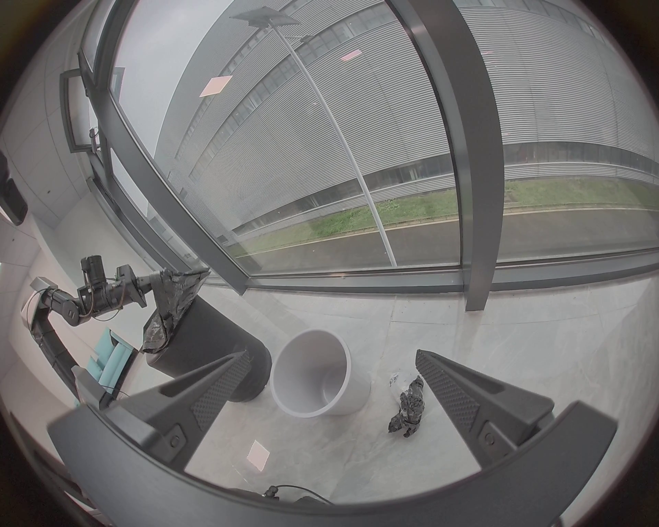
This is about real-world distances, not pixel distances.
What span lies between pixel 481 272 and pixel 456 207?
0.653 feet

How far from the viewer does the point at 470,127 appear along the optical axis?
184mm

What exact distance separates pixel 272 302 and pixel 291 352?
0.606m

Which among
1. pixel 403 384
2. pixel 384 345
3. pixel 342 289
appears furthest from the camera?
pixel 342 289

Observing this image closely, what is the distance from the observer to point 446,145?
1.098 ft

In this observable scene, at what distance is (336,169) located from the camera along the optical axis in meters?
0.497

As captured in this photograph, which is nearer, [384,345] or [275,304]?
[384,345]

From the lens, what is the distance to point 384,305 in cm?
67.8

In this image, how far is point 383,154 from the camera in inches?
16.40

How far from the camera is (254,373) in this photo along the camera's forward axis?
2.042 feet

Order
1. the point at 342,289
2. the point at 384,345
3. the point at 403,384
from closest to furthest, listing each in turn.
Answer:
the point at 403,384 < the point at 384,345 < the point at 342,289

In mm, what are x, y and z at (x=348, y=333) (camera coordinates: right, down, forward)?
(77, 275, 670)

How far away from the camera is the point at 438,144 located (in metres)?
0.342

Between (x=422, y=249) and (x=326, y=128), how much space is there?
19.70 inches

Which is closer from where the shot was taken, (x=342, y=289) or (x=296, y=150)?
(x=296, y=150)

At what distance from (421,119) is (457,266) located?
495 millimetres

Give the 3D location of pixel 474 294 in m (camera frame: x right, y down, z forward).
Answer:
(0.430, 0.091, 0.431)

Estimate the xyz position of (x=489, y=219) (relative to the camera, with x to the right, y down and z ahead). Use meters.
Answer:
(0.318, -0.088, 0.272)

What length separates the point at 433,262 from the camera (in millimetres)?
608

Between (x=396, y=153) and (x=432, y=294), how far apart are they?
497 millimetres

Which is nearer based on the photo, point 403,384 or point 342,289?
point 403,384

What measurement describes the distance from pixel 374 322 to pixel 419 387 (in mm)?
293

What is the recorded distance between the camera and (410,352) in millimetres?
512
